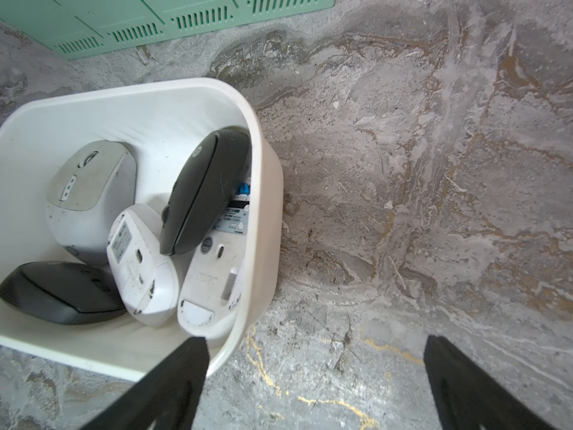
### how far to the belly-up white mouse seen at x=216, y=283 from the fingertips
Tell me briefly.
The gap is 9.1 centimetres.

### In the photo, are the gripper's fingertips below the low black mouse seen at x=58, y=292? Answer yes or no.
Yes.

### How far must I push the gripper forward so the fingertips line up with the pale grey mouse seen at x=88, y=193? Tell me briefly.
Around 12.4 centimetres to go.

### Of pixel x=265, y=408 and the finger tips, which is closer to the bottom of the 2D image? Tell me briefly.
Pixel x=265, y=408 is nearer the bottom of the 2D image than the finger tips.

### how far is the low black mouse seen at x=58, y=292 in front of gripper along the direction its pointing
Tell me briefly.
Close to 6.5 centimetres.

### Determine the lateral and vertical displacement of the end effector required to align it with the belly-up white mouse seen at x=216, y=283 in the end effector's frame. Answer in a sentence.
It's 6.7 centimetres to the left and 2.0 centimetres down in the gripper's frame.

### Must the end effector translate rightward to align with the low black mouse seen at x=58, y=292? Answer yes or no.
No.

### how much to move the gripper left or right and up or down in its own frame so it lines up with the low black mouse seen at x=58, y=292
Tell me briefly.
Shift 18.6 centimetres to the left and 3.7 centimetres down.

